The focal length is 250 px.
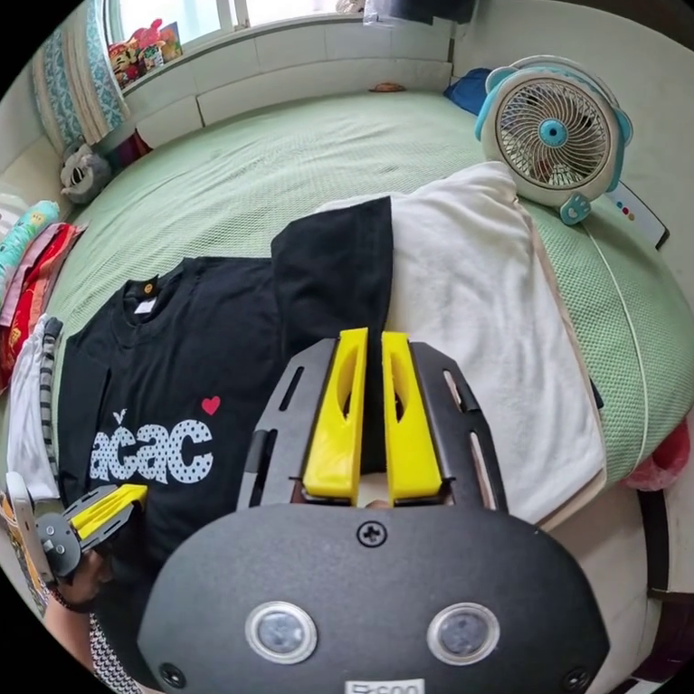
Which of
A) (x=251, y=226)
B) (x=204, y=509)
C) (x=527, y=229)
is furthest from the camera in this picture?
(x=251, y=226)

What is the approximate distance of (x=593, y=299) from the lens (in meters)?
0.252

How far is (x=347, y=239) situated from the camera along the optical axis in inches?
7.74

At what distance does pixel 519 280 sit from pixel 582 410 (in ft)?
0.432

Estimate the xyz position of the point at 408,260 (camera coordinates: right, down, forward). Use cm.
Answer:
(4.7, -6.9, 18.8)

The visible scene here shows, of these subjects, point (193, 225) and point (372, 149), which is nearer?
point (193, 225)

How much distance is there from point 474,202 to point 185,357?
1.245 feet

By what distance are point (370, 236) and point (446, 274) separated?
0.069m

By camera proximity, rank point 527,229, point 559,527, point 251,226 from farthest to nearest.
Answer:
point 251,226 > point 527,229 > point 559,527

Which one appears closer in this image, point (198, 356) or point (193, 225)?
point (198, 356)

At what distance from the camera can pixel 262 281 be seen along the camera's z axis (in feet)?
1.060

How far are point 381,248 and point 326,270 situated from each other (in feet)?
0.153

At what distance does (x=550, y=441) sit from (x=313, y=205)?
0.450 metres

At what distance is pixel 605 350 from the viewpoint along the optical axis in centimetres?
22.1

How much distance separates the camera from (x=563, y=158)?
250 millimetres

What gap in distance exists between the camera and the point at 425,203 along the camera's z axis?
0.690 ft

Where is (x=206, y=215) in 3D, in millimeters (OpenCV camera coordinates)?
(-290, -258, 433)

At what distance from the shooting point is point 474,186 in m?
0.197

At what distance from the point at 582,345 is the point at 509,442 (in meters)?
0.218

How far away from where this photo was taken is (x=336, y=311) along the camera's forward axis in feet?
0.610

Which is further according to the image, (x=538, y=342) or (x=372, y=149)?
(x=372, y=149)

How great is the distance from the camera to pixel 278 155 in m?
0.547

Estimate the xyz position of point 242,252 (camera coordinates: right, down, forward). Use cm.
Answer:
(-16.6, -14.5, 36.7)
